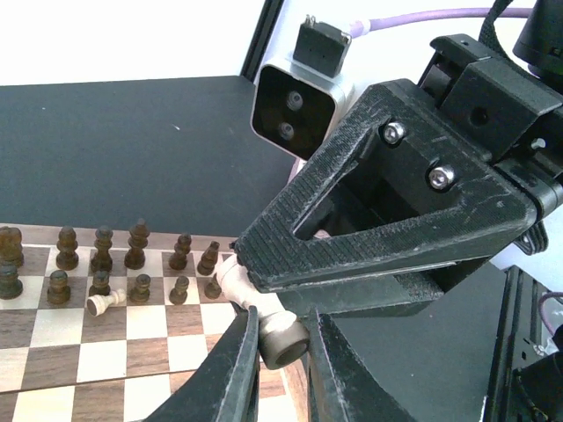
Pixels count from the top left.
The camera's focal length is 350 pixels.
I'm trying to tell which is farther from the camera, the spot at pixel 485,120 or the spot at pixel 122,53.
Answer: the spot at pixel 122,53
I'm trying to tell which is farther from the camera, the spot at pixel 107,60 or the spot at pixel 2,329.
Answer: the spot at pixel 107,60
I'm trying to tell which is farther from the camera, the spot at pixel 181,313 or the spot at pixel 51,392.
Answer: the spot at pixel 181,313
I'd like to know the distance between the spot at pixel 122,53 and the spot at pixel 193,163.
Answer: approximately 27.1 cm
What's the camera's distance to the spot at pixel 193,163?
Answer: approximately 49.8 cm
